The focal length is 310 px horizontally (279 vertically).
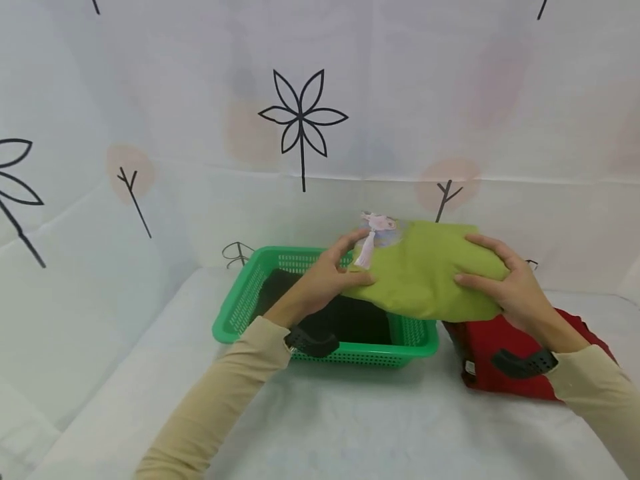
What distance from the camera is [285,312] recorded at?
1.263 feet

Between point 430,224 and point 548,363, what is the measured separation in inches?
9.62

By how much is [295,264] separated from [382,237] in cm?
28.5

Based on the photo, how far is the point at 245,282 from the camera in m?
0.59

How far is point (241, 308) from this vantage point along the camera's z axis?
573mm

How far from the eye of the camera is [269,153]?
552mm

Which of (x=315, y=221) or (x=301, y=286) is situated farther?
(x=315, y=221)

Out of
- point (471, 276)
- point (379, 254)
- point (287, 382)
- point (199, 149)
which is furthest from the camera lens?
point (199, 149)

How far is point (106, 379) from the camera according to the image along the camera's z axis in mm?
538

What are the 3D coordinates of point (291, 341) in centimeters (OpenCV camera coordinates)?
(-3.4, 13.6, 38.2)

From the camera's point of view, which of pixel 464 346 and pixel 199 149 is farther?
pixel 199 149

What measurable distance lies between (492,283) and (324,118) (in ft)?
1.19

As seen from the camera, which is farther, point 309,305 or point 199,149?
point 199,149

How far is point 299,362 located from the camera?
21.63 inches

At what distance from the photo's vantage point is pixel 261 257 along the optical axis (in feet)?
2.12

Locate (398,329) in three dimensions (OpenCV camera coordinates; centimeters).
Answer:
(15.1, 19.0, 59.0)

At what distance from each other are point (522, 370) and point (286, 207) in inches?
18.52

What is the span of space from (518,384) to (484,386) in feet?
0.17

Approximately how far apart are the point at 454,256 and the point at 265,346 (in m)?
0.28

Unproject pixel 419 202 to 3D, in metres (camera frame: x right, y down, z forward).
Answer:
(0.184, -0.077, 0.567)

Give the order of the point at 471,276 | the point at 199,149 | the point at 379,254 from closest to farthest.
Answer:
the point at 471,276 → the point at 379,254 → the point at 199,149

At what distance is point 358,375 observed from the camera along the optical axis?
524 millimetres

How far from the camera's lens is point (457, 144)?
0.49 metres
